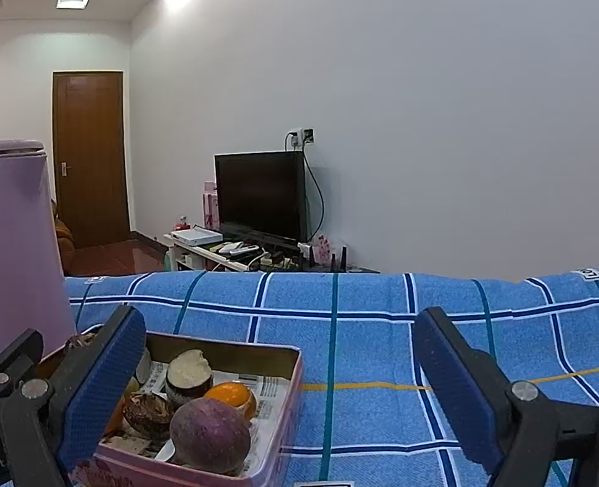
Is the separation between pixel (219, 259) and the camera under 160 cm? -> no
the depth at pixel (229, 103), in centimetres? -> 236.7 cm, roughly.
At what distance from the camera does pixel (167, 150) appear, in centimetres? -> The depth is 322.8 cm.
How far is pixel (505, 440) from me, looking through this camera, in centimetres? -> Its depth is about 6.8 cm.
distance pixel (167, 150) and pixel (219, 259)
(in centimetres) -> roughly 174.5 cm
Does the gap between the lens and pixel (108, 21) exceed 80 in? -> yes
